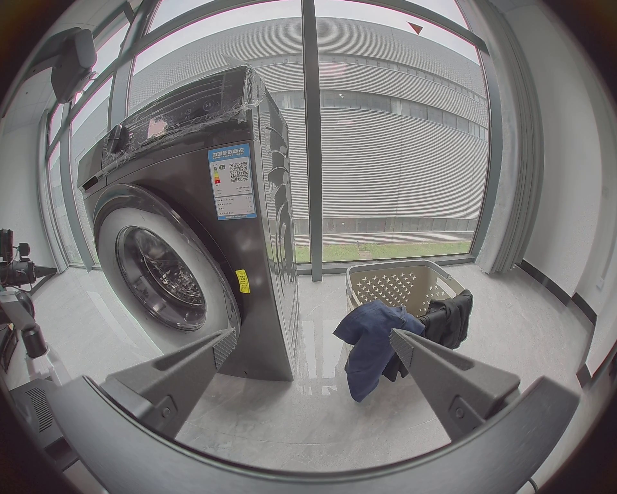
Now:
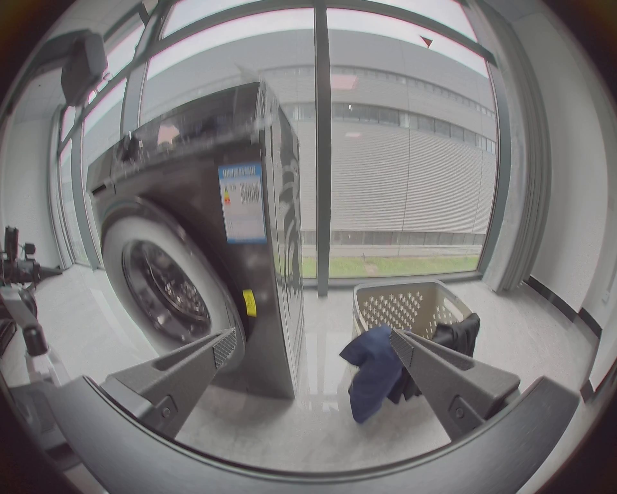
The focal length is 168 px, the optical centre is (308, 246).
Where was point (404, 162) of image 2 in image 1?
[395, 148]
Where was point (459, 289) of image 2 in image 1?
[452, 271]
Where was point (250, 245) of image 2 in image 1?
[241, 222]
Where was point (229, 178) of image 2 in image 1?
[218, 159]
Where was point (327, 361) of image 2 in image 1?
[325, 345]
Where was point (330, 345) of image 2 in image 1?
[326, 328]
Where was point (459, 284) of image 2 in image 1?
[451, 266]
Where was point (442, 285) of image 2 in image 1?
[435, 265]
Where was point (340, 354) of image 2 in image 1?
[335, 332]
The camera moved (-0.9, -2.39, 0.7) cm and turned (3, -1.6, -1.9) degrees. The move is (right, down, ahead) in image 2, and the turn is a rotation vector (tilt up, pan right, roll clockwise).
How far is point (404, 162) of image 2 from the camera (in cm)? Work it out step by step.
Match in image 1: (395, 148)
Lens distortion: too large to triangulate
Depth by eye ≈ 88.3 cm
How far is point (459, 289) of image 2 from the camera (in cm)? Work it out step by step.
Match in image 1: (452, 271)
Lens distortion: too large to triangulate
Depth by eye ≈ 100.1 cm
